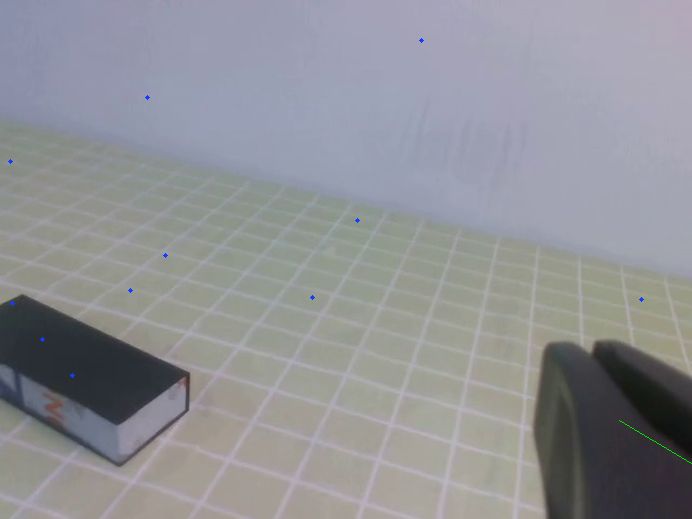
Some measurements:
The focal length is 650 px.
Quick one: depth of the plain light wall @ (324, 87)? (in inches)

About 30.6 inches from the camera.

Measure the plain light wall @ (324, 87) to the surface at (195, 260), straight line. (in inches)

About 10.5 inches apart.

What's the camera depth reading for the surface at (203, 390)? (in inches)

The surface at (203, 390) sits about 19.9 inches away.

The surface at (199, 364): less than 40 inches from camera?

Yes.

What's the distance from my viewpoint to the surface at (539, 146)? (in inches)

I'd estimate 29.1 inches.

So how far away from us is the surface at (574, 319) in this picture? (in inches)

It's about 26.6 inches away.

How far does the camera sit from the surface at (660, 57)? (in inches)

Depth: 26.0 inches.

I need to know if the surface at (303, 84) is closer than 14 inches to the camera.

No.

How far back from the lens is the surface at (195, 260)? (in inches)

I'd estimate 26.4 inches.

